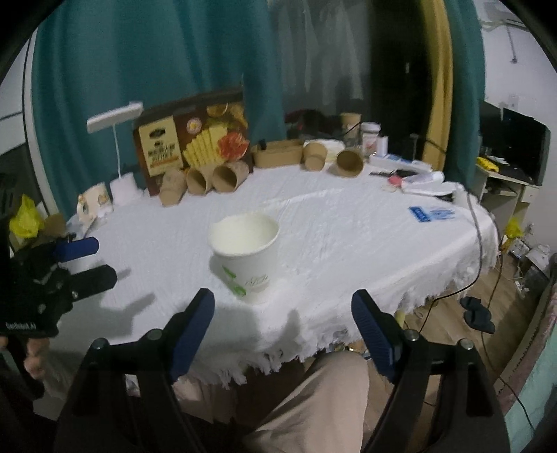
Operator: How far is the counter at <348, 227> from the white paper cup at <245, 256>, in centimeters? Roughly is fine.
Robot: 23 cm.
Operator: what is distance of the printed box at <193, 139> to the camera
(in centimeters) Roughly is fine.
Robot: 54 cm.
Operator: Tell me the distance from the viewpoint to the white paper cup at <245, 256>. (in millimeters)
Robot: 198 mm.
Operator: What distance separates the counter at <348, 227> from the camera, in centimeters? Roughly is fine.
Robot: 36 cm.
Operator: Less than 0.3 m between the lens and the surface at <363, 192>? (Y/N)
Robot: N.
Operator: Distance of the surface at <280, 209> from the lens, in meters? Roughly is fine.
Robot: 0.43 m.
